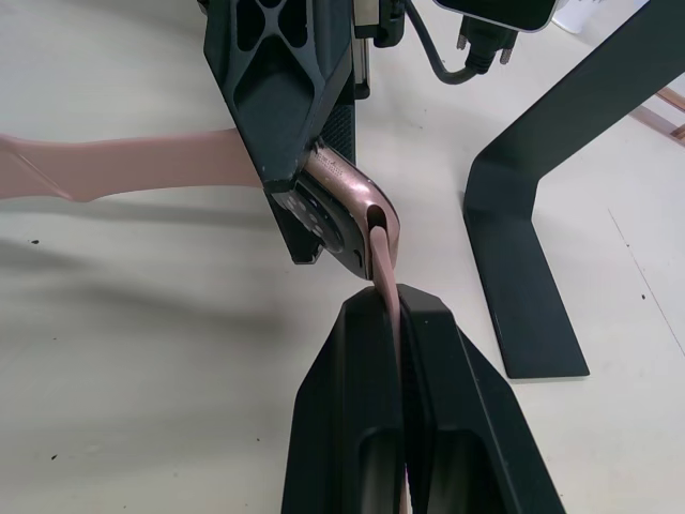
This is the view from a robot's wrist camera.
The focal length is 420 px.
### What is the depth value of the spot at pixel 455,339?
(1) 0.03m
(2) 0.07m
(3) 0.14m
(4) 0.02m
2

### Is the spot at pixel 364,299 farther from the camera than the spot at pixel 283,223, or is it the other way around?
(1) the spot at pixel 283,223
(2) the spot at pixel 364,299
1

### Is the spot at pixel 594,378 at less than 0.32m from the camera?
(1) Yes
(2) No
1

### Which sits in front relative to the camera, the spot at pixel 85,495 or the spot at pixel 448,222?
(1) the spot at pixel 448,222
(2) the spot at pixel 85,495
2

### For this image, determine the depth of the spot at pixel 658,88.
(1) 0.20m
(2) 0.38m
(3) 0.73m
1

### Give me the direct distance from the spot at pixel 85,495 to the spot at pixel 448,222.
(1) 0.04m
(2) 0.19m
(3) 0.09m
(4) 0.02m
2

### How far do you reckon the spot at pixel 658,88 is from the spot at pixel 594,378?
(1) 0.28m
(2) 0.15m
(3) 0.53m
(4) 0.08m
2

